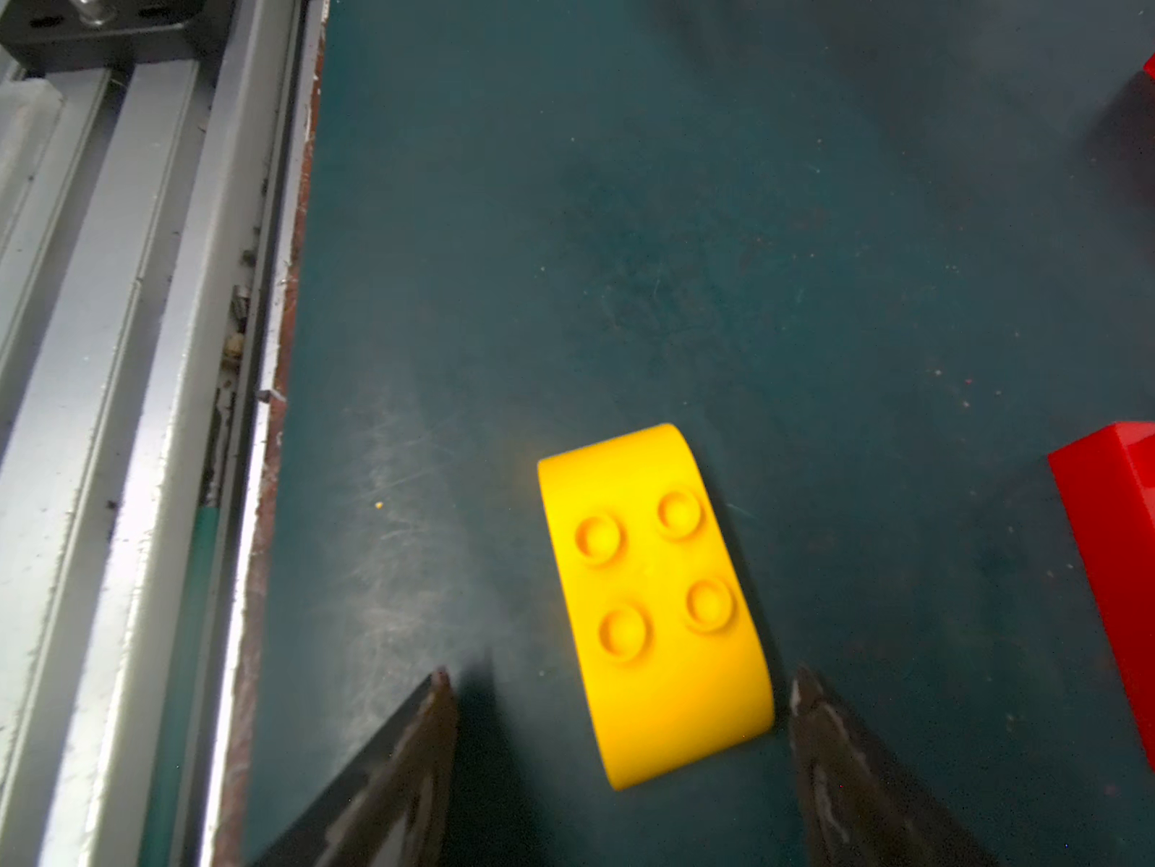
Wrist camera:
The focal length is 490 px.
Input: Planning a pinch grasp on the loose yellow round-topped lego brick: how wide is it in mm? Digits only.
Output: 32
Input: Distance of the loose yellow round-topped lego brick from the lens in mm? Digits only.
Output: 91
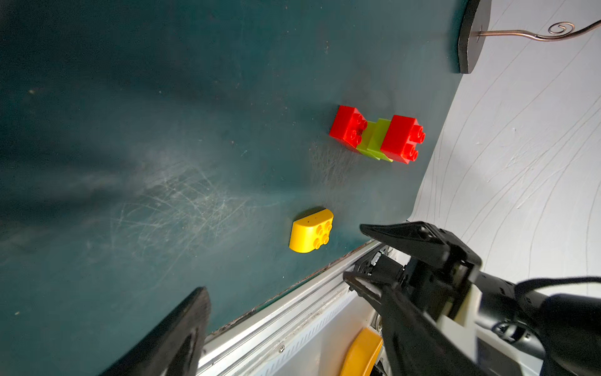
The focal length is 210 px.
Input: Planning a pinch grasp on the yellow round-topped brick: how wide is it in mm? Digits only.
Output: 52
Input: Distance of the yellow round-topped brick from the lens in mm? Digits only.
Output: 228
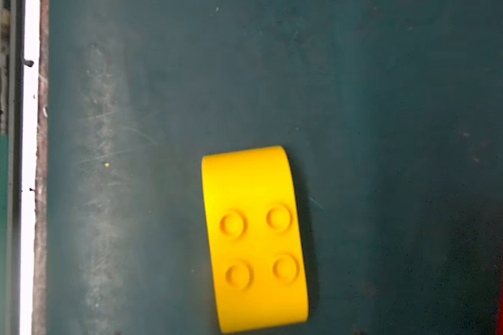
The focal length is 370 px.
Input: Distance of the yellow round-topped brick from the lens in mm? Digits only.
Output: 132
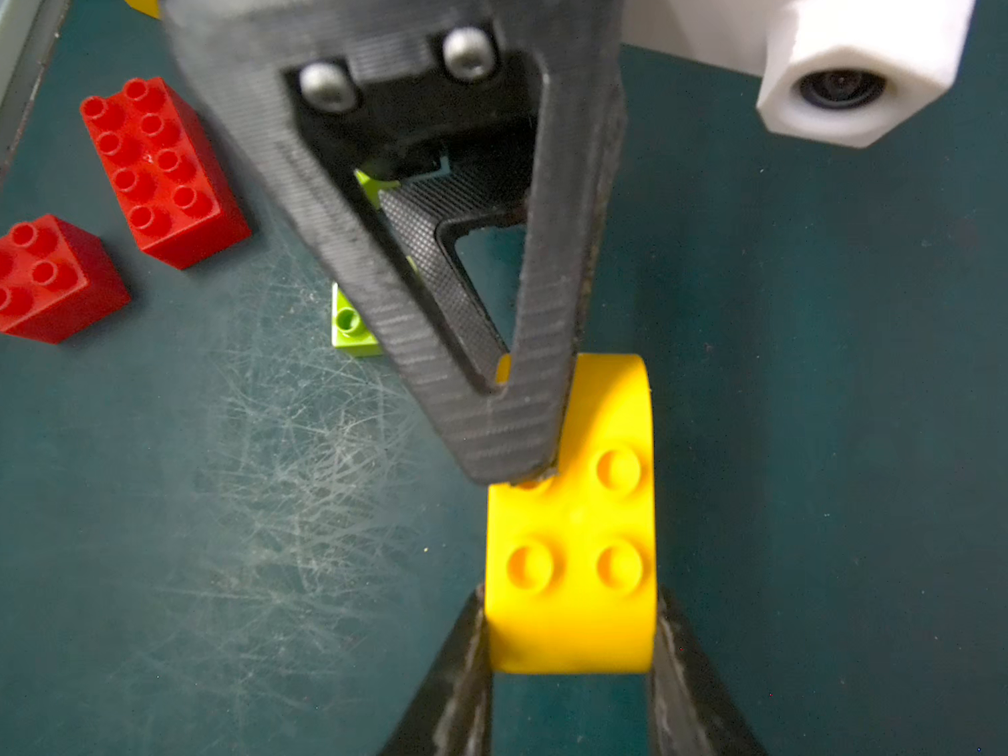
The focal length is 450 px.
Input: Distance of the yellow round-topped brick from the lens in mm? Digits only.
Output: 87
